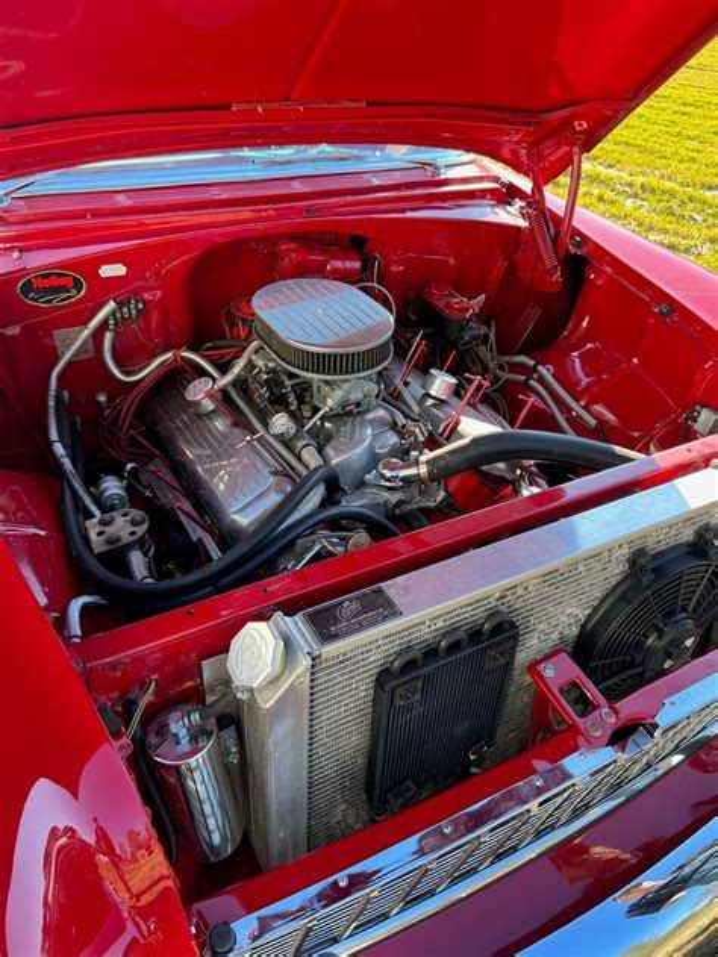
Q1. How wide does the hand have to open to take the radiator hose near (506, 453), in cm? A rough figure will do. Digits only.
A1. 4

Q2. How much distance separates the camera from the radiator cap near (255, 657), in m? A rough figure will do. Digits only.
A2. 1.32

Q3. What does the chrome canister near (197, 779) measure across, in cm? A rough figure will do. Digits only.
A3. 8

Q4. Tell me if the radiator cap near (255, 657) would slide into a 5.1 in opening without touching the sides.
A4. Yep

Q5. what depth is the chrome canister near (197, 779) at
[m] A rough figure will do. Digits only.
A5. 1.36

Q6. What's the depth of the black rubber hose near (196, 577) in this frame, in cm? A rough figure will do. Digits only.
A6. 155

